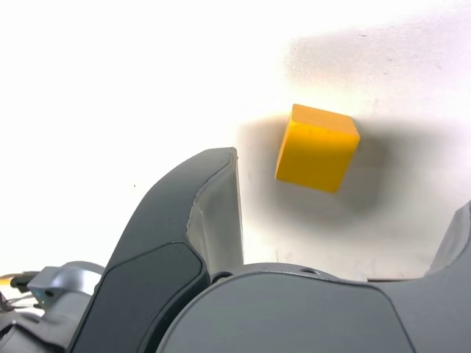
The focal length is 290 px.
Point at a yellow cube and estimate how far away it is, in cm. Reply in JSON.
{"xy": [321, 139], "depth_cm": 16.3}
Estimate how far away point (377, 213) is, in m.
0.228
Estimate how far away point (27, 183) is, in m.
0.284
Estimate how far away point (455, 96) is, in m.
0.177
